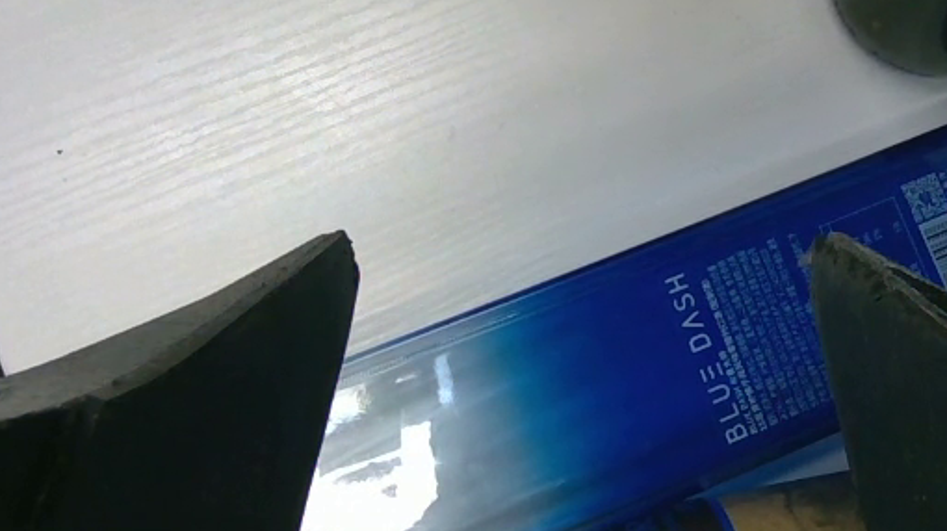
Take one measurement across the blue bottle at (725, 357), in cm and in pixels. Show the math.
Real size ~ 5.7 cm
Edge pixels: (675, 232), (766, 458)
Size in pixels = sqrt((766 - 675)**2 + (458 - 232)**2) = 244 px
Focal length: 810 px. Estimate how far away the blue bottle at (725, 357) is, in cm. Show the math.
Distance = focal length * real size / size in pixels = 810 * 5.7 / 244 = 18.9 cm
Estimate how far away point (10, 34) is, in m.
0.25
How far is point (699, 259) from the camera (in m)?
0.20
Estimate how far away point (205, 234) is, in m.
0.24
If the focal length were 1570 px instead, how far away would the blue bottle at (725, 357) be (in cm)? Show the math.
Distance = focal length * real size / size in pixels = 1570 * 5.7 / 244 = 36.7 cm
